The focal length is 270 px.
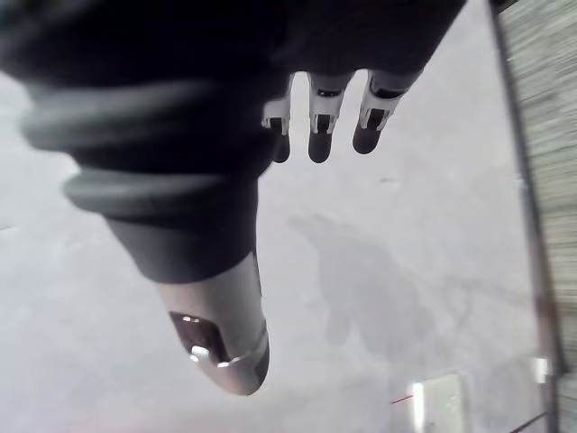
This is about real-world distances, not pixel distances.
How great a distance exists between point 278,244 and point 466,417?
404 mm

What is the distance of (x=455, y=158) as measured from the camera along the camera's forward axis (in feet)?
1.695

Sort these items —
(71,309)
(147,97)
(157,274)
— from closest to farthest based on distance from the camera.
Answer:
(147,97) → (157,274) → (71,309)

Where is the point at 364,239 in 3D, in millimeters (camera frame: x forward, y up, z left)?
(383, -19, -118)

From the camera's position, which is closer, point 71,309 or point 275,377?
point 71,309

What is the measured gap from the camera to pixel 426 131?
50.3cm

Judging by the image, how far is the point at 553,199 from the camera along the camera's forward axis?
0.514 m

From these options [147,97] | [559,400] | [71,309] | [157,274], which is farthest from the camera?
[559,400]

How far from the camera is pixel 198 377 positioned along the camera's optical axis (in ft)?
0.716

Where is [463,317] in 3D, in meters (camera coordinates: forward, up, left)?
(0.463, -0.156, -0.314)

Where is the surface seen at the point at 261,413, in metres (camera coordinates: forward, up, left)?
(0.241, -0.167, 0.017)

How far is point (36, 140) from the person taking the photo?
4.8cm

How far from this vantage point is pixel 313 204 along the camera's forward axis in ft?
1.122

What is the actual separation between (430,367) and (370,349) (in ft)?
0.431

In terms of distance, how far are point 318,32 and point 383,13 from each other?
0.012m

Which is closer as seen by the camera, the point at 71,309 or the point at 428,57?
the point at 428,57

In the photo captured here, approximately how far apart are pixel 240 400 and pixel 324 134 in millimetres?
225

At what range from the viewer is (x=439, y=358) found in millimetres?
409

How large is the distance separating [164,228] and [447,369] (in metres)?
0.502

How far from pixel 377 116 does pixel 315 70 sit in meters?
0.093

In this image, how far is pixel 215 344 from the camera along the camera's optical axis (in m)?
0.073

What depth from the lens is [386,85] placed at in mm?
97

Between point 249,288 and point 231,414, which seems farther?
point 231,414
